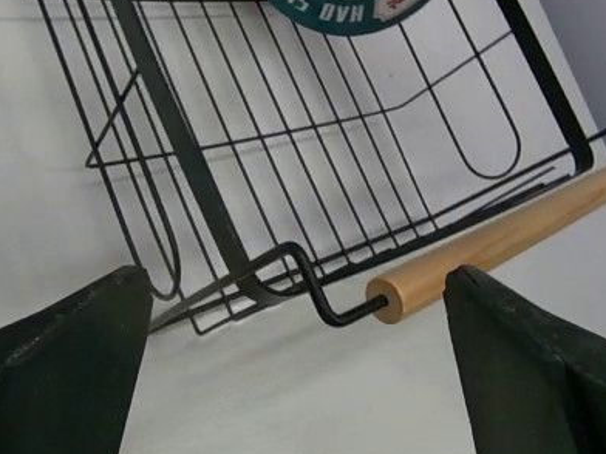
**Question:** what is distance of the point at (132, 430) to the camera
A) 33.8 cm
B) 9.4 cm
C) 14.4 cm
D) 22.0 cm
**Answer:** A

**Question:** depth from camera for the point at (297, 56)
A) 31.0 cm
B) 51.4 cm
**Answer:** B

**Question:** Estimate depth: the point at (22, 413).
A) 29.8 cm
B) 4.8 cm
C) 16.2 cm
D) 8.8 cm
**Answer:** D

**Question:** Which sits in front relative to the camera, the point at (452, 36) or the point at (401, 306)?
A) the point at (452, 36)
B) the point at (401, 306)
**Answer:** B

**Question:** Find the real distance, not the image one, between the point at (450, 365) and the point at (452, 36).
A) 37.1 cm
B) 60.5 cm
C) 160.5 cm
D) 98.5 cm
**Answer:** A

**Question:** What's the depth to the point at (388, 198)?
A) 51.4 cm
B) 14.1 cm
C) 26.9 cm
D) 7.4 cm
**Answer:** A

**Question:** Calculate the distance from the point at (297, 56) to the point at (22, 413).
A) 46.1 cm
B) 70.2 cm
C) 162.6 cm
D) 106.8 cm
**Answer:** A

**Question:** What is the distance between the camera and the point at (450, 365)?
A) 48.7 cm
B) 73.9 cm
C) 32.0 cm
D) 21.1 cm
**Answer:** A

